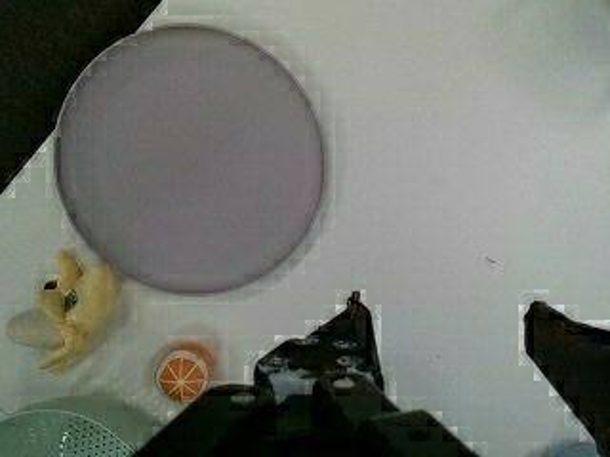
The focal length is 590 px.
Report the point-to-point distance between the surface at column 235, row 231 and the peeled banana toy seen at column 71, row 309. Measure in m. 0.156 m
In this picture, how far from the camera is the surface at column 155, row 223? Measure in m. 0.508 m
distance the surface at column 296, row 282 and the surface at column 201, row 376
Measure in m. 0.116 m
